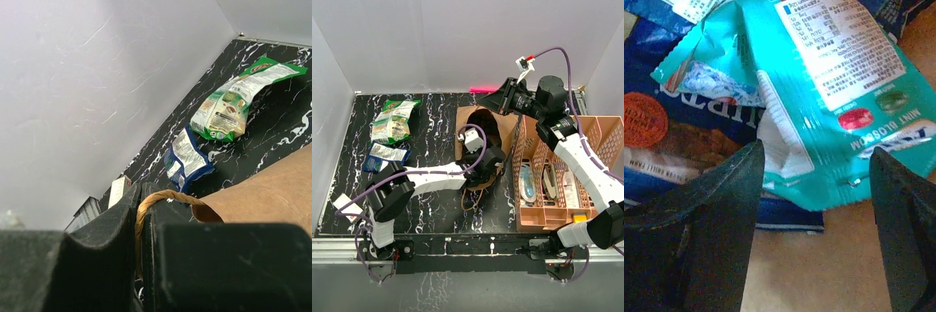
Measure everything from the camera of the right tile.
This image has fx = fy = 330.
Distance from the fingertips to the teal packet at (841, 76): 0.042 meters.
